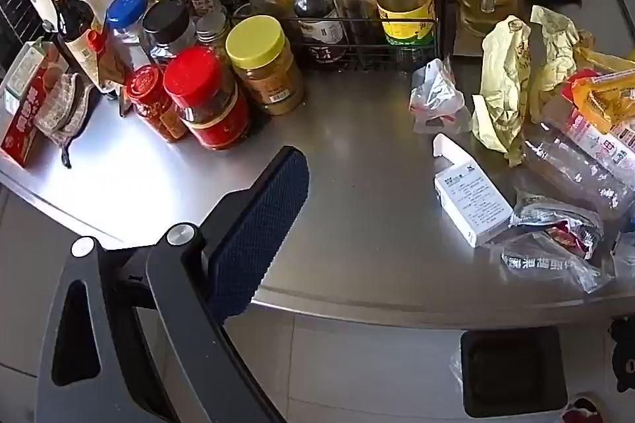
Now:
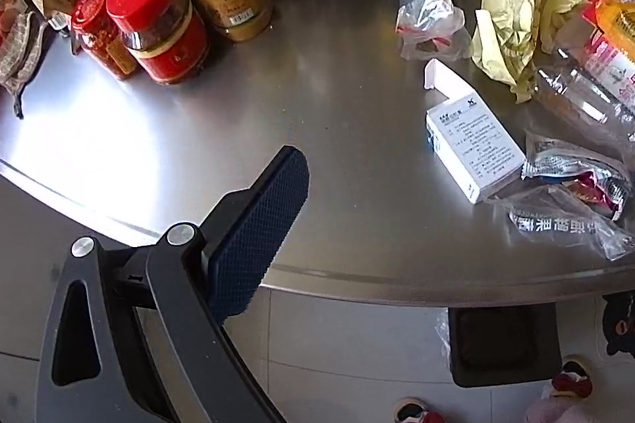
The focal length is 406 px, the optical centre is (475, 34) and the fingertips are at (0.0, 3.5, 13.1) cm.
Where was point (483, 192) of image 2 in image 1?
[480, 237]
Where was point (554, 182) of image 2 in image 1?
[537, 230]
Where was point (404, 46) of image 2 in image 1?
[416, 123]
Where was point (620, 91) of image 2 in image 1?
[597, 154]
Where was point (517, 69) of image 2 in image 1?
[508, 140]
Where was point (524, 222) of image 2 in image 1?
[513, 261]
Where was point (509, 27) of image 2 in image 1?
[500, 106]
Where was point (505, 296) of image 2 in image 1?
[502, 320]
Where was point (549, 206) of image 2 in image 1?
[533, 248]
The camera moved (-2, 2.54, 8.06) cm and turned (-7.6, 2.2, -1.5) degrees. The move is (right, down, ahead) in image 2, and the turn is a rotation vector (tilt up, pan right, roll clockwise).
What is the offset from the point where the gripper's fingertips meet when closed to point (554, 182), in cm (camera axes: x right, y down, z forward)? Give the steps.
In image 1: (537, 230)
Lens distortion: large, but it has little effect on this depth
Corrected for the turn = (537, 230) rotated by (7.6, -2.2, 1.5) degrees = (514, 168)
Disparity in x = 514 - 554 = -40 px
Pixels from centre = 514 - 475 = 39 px
Depth = (focal length * move right - pixels from centre * move ahead) / disparity = (406 * (-2) - 39 * 8.06) / (-40) = (-812 - 314.34) / (-40) = -1126.34 / (-40) = 28.2 cm
Right of the camera ~ 5.8 cm
Down from the camera ~ 11.0 cm
Offset = (right, down, depth) - fingertips = (5.8, 11.0, 28.2) - (0.0, 3.5, 13.1) = (5.8, 7.5, 15.1) cm
If I closed now, would that point be between the fingertips? no
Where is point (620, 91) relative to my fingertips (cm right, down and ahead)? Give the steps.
In image 1: (597, 154)
Lens distortion: small
Corrected for the turn = (597, 154) rotated by (7.6, -2.2, 1.5) degrees = (574, 99)
Disparity in x = 574 - 620 = -46 px
Pixels from centre = 574 - 475 = 99 px
Depth = (focal length * move right - pixels from centre * move ahead) / disparity = (406 * (-2) - 99 * 8.06) / (-46) = (-812 - 797.94) / (-46) = -1609.94 / (-46) = 35.0 cm
Right of the camera ~ 13.2 cm
Down from the camera ~ 5.2 cm
Offset = (right, down, depth) - fingertips = (13.2, 5.2, 35.0) - (0.0, 3.5, 13.1) = (13.2, 1.7, 21.9) cm
If I closed now, would that point be between the fingertips? no
